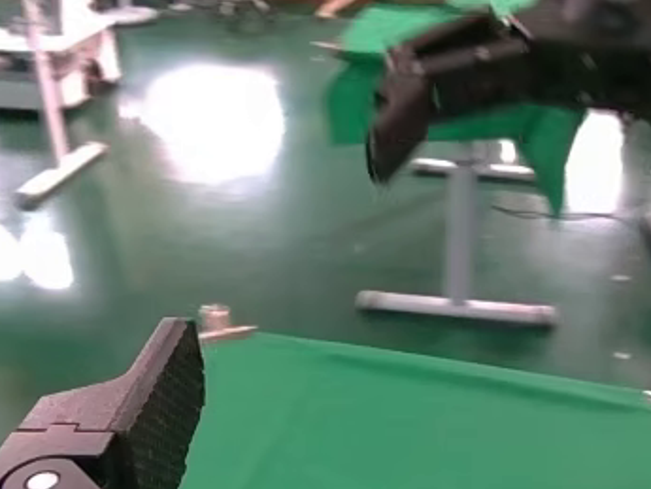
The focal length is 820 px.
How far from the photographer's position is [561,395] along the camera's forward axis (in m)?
0.862

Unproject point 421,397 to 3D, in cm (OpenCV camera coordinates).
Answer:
(10.3, 16.3, 86.3)

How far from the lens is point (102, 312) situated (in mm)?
2562

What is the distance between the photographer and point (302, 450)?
0.798 meters

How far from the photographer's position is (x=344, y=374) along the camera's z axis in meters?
0.900

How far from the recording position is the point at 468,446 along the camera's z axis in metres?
0.795

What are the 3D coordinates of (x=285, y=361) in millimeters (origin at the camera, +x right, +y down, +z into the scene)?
(-42, 132, 924)

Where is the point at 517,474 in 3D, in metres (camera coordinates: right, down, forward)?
(0.184, 0.221, 0.759)

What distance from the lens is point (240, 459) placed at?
2.587ft

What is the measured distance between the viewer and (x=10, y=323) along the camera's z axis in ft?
8.294

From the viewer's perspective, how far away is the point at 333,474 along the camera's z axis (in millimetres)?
766

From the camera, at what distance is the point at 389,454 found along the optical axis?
2.596ft
